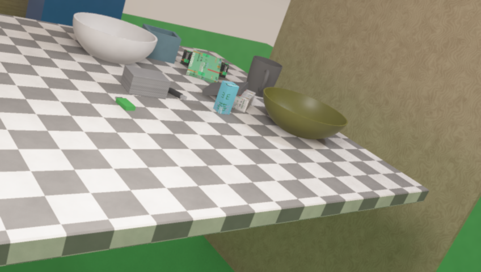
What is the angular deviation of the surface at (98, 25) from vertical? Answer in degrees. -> 18°.
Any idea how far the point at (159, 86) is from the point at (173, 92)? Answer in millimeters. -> 58 mm.
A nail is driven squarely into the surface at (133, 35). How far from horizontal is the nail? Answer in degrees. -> 18°.
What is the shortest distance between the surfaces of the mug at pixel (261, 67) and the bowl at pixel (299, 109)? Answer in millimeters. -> 52 mm.
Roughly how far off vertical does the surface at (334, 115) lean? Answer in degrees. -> 21°.
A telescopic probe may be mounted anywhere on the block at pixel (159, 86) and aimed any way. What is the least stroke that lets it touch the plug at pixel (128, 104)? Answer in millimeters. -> 44 mm.
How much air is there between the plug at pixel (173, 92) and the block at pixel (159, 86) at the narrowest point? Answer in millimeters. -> 17 mm.
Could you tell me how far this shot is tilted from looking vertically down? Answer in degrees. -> 70°.
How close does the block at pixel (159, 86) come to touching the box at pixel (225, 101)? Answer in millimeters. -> 105 mm.
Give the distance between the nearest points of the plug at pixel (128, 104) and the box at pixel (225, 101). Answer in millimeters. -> 199 mm.
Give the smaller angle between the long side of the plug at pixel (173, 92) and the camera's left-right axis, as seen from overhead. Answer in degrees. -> 30°.
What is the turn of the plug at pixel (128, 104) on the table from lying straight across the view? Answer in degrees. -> 47°.
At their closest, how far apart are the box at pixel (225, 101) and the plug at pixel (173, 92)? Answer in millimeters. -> 59 mm.
